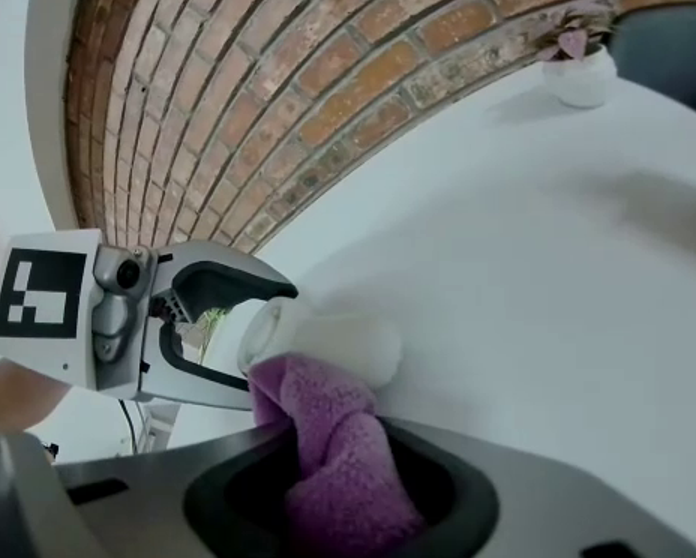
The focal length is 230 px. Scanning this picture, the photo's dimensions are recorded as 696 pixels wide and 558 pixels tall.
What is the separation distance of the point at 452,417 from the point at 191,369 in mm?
150

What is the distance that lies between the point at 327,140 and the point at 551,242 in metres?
0.382

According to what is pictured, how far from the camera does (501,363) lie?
79 mm

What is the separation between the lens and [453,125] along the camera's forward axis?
0.242m

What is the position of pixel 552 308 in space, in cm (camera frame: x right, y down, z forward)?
(8.5, 1.0, 7.5)

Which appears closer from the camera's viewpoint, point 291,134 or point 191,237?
point 291,134

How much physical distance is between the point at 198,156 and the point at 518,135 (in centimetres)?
55.3

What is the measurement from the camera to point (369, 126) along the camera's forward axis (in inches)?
13.45

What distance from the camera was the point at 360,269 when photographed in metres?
0.199

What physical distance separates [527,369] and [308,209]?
0.465 metres

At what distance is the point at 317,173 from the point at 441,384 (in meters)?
0.430

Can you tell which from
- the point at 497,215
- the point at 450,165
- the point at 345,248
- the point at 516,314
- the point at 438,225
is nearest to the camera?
the point at 516,314

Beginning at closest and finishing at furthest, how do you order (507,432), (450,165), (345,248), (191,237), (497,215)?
(507,432)
(497,215)
(450,165)
(345,248)
(191,237)

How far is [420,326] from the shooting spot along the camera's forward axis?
120 millimetres

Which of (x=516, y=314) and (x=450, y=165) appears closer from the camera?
(x=516, y=314)

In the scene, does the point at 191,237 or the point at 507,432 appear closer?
the point at 507,432

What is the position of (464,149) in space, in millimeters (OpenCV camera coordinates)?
(112, -128, 194)

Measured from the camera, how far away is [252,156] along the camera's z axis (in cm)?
41.0

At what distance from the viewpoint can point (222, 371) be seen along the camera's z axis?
30.4 centimetres

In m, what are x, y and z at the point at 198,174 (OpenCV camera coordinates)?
(-0.342, -0.249, 0.451)

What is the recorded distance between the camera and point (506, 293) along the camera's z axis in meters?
0.095

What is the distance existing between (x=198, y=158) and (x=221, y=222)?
0.600 ft

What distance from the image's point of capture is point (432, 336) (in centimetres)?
11.0
